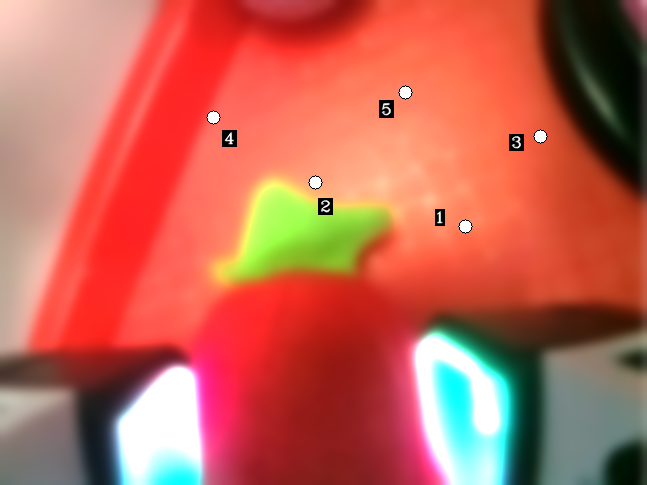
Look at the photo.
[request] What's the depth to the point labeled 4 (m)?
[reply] 0.097
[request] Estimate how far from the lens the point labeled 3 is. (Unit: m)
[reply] 0.074
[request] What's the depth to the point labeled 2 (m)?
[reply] 0.088
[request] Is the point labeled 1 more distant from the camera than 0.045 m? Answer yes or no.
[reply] yes
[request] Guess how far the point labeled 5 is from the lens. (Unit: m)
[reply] 0.083
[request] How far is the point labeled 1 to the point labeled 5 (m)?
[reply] 0.037
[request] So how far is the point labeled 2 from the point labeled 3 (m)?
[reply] 0.055
